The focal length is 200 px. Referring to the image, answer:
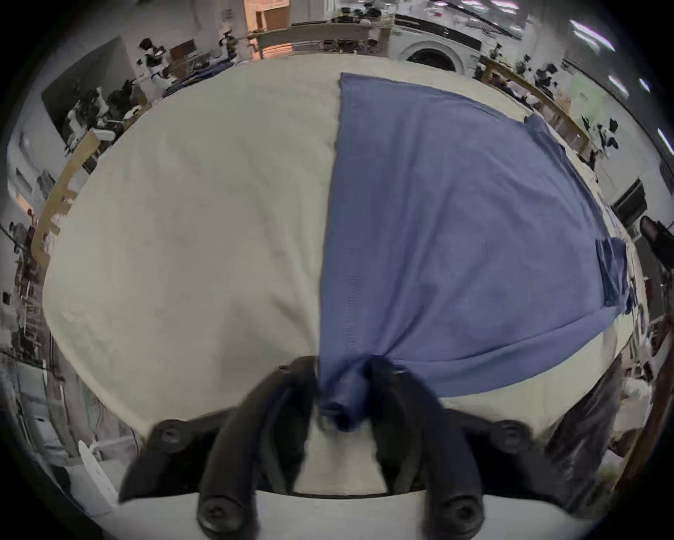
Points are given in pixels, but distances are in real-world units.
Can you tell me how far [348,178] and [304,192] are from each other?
0.196 ft

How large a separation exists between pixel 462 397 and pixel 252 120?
15.50 inches

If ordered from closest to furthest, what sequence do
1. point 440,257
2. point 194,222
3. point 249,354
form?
point 249,354, point 194,222, point 440,257

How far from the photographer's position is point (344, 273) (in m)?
0.16

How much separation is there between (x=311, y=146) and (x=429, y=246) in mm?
144

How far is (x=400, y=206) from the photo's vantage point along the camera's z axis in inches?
6.77

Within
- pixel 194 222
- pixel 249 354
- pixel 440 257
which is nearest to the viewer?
pixel 249 354

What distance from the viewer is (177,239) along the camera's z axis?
130 mm

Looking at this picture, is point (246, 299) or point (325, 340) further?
point (325, 340)

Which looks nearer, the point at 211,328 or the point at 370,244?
the point at 211,328

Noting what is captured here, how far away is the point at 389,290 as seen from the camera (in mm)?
156

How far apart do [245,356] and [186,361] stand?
0.05m

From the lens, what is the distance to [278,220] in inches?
5.39

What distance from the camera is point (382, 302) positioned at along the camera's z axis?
0.502 ft

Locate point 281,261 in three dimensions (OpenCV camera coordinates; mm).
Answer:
(-37, -6, 129)

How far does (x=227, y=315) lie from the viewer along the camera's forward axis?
0.12 m

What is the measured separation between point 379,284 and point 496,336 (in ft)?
0.47

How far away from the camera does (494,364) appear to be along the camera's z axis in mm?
153

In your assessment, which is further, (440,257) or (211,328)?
(440,257)

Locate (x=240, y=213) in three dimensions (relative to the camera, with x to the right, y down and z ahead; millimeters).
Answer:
(-74, -44, 138)

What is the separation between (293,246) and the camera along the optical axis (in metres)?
0.13

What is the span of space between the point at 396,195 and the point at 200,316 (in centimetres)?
19.2

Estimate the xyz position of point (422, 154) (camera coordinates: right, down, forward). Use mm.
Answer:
(98, -133, 191)
